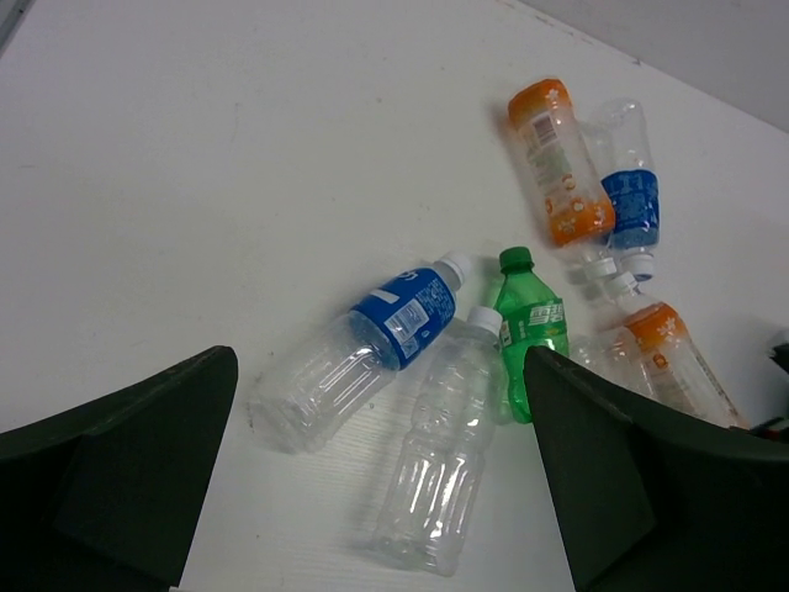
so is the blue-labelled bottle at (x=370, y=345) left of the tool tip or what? yes
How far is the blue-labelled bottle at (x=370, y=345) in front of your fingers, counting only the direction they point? 0.129 m
